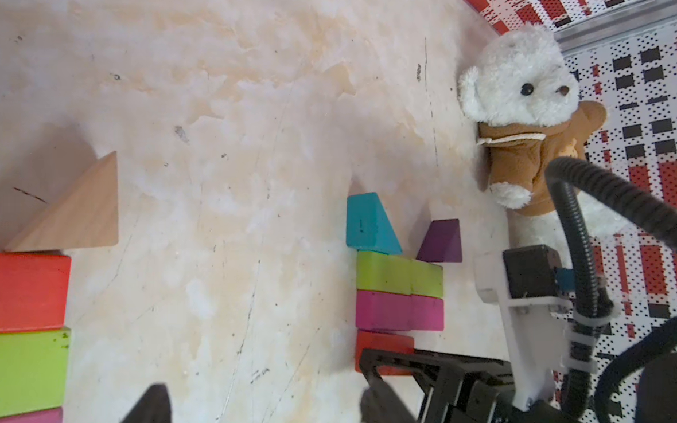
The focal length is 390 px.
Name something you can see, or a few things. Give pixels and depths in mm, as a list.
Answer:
- tabletop (127, 24): 195 mm

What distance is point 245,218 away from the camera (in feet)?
0.824

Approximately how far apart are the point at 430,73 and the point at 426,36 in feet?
0.140

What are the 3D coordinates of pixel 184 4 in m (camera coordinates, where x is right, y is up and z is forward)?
(-0.097, 0.122, 0.224)

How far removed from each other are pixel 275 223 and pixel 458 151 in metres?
0.316

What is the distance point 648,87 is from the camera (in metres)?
0.700

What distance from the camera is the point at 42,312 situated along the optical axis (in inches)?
5.74

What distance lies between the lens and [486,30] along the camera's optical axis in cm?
62.6

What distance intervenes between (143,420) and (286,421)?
210 millimetres

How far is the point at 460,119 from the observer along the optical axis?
52.4 centimetres

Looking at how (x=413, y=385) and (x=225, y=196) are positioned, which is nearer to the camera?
(x=225, y=196)

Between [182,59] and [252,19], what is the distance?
7.2 centimetres

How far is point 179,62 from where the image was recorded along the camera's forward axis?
219mm

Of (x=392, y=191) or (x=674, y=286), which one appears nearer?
(x=392, y=191)

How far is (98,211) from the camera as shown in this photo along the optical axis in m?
0.153

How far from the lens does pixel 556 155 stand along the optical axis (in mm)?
538

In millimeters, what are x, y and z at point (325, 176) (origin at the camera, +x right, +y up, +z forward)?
(-13, 27, 316)

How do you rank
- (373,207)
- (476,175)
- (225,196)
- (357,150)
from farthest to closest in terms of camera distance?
(476,175)
(357,150)
(373,207)
(225,196)
